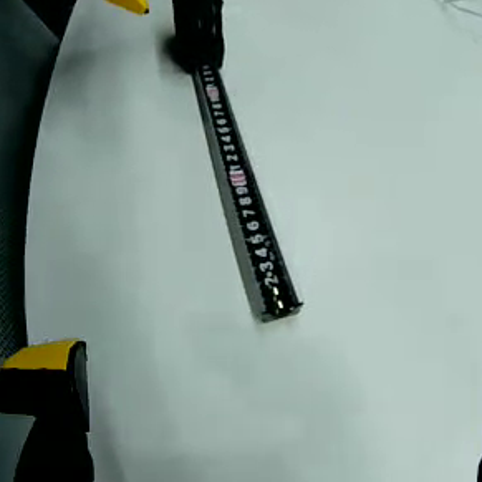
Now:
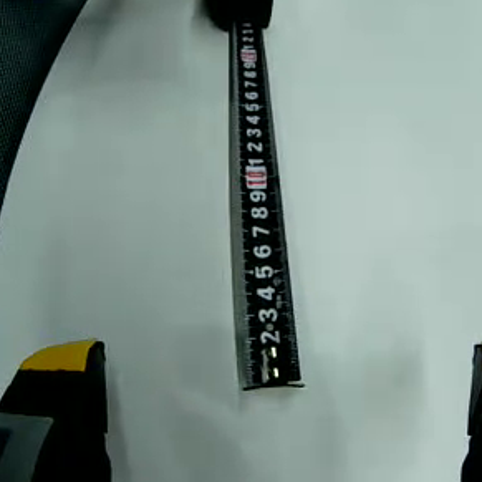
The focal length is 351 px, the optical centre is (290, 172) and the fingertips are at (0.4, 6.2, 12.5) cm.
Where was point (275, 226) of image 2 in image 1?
[258, 207]
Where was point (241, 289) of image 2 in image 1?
[245, 260]
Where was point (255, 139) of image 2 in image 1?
[231, 152]
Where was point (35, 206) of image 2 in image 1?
[57, 228]
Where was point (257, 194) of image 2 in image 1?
[241, 189]
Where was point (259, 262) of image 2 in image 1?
[252, 233]
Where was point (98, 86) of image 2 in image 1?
[87, 123]
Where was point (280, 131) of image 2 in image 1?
[246, 146]
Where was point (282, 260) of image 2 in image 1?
[268, 229]
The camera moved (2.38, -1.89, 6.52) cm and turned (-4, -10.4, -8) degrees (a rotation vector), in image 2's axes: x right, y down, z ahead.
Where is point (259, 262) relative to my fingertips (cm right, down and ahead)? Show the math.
In image 1: (252, 233)
Lens distortion: small
Without the rotation = (252, 233) rotated by (4, 10.4, 8) degrees = (309, 206)
Parallax in y = 206 - 262 = -56 px
Pixels from centre = 206 - 172 = 34 px
Depth = (focal length * move down - pixels from centre * move ahead) / parallax = (351 * (-1.89) - 34 * 6.52) / (-56) = (-663.39 - 221.68) / (-56) = -885.07 / (-56) = 15.8 cm
Right of the camera = (x - centre x) * depth / focal length = (259 - 290) * 15.8 / 351 = -1.4 cm
Down from the camera = (y - centre y) * depth / focal length = (262 - 172) * 15.8 / 351 = 4.1 cm
From the fingertips = (right, down, depth) - fingertips = (-1.4, 4.1, 15.8) - (0.4, 6.2, 12.5) = (-1.8, -2.1, 3.3) cm
Would the fingertips close on that exact spot? no
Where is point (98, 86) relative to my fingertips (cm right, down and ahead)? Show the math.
In image 1: (87, 123)
Lens distortion: large, but it mostly cancels out here
Without the rotation = (87, 123) rotated by (4, 10.4, 8) degrees = (172, 81)
Parallax in x = 172 - 98 = 74 px
Pixels from centre = 172 - 290 = -118 px
Depth = (focal length * move right - pixels from centre * move ahead) / parallax = (351 * 2.38 - (-118) * 6.52) / 74 = (835.38 - (-769.36)) / 74 = 1604.74 / 74 = 21.7 cm
Right of the camera ≈ -13.6 cm
Down from the camera ≈ -6.1 cm
From the fingertips = (right, down, depth) - fingertips = (-13.6, -6.1, 21.7) - (0.4, 6.2, 12.5) = (-14.0, -12.3, 9.2) cm
Would the fingertips close on that exact spot? no
